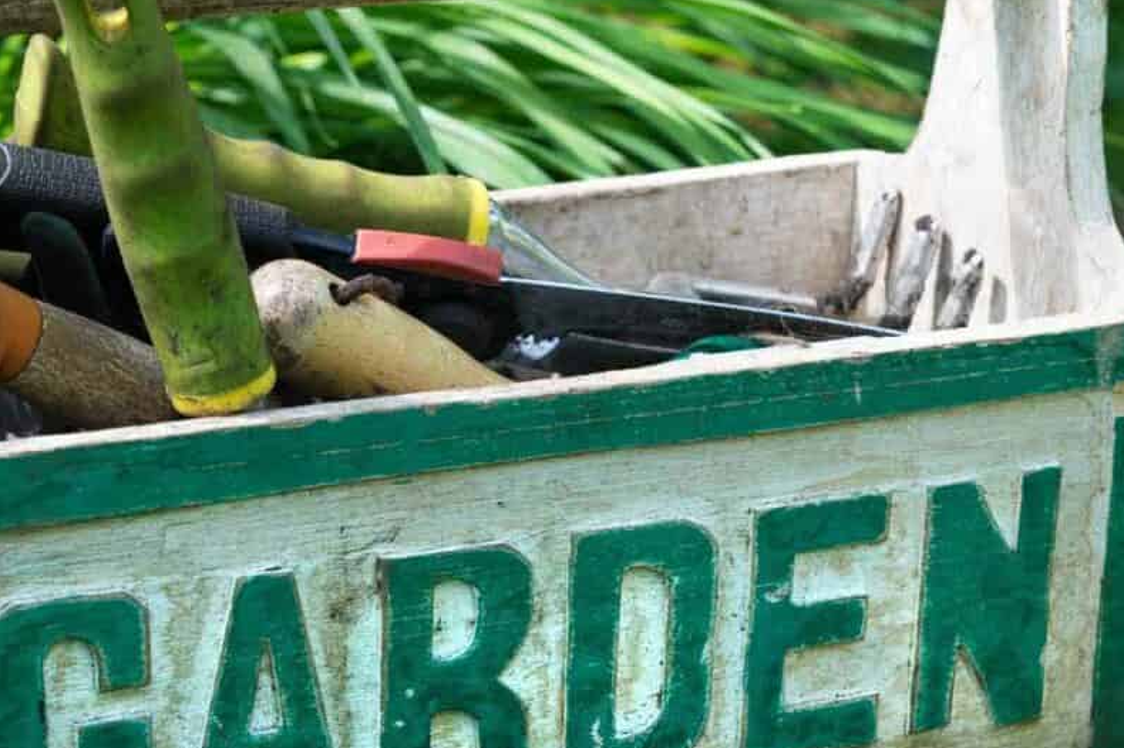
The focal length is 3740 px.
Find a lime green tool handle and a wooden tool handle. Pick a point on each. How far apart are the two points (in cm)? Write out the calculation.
Lime green tool handle: at (151, 148), depth ~ 86.4 cm
Wooden tool handle: at (354, 340), depth ~ 95.0 cm
Offset in the image plane ~ 6.2 cm
Depth offset = 95.0 - 86.4 = 8.6 cm
Total distance = sqrt(offset in the image plane**2 + depth offset**2) = sqrt(6.2**2 + 8.6**2) = 10.6 cm
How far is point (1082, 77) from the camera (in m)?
1.003
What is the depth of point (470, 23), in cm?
135.5
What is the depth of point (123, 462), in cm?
88.5
